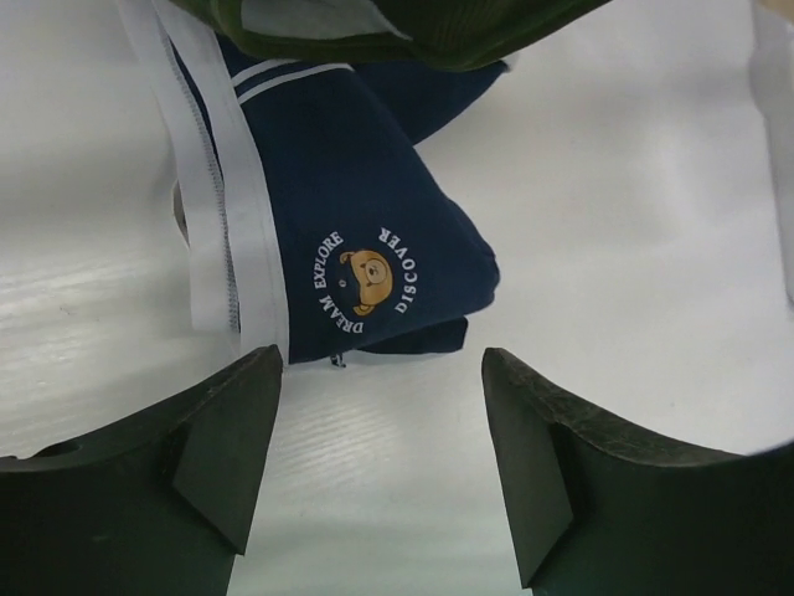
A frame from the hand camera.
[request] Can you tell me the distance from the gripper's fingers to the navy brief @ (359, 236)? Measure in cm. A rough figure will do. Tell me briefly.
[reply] 5 centimetres.
